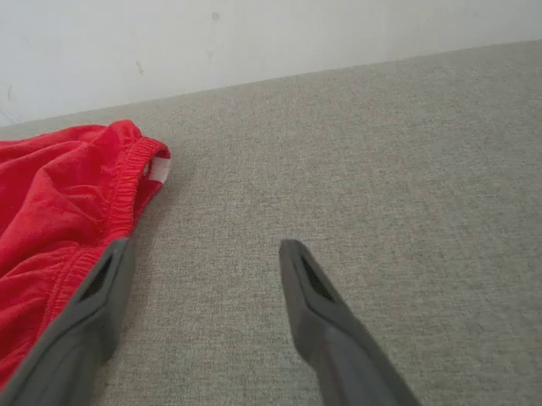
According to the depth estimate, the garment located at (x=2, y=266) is 161 millimetres from the camera.
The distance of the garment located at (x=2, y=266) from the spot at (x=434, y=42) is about 551 millimetres.
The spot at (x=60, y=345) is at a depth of 67 millimetres.
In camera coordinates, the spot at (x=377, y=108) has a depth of 321 millimetres.
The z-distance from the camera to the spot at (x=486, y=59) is 386 millimetres.
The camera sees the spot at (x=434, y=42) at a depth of 528 millimetres.
